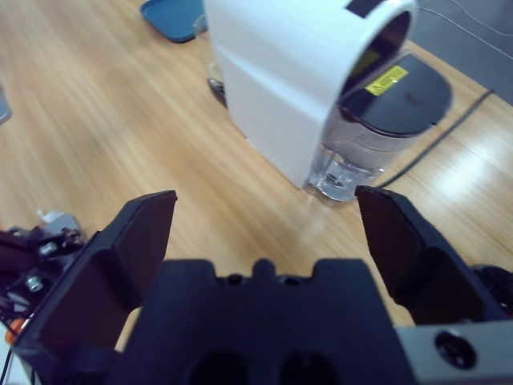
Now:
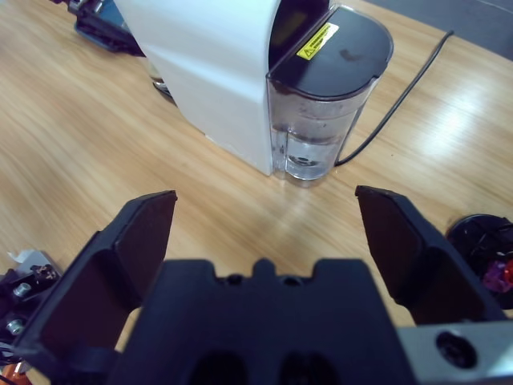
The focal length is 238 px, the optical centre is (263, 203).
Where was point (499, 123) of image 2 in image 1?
out of view
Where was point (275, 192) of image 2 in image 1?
[301, 204]
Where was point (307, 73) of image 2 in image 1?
[372, 107]
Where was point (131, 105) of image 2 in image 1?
[181, 96]
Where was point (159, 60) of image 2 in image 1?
[227, 64]
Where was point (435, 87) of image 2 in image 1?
[468, 138]
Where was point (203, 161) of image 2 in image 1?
[240, 162]
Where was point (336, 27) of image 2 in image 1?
[405, 72]
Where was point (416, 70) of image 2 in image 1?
[453, 119]
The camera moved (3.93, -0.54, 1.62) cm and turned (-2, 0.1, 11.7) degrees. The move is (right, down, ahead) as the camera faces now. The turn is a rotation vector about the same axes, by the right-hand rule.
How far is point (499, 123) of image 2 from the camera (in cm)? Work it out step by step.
Match in image 1: out of view, so can't triangulate
Estimated depth ~ 34.4 cm
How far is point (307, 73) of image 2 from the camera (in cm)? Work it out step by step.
Match in image 1: (372, 107)
Lens distortion: small
Corrected for the turn = (372, 107) rotated by (2, -0.1, -11.7) degrees = (350, 77)
Disparity in x = 350 - 307 = 43 px
Pixels from centre = 350 - 263 = 87 px
Depth = (focal length * move right - pixels from centre * move ahead) / disparity = (238 * 3.93 - 87 * 1.62) / 43 = (935.34 - 140.94) / 43 = 794.4 / 43 = 18.5 cm
